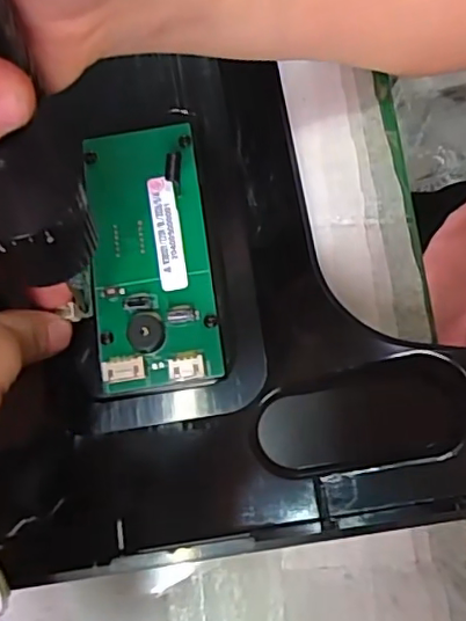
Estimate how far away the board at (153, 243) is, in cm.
25.7
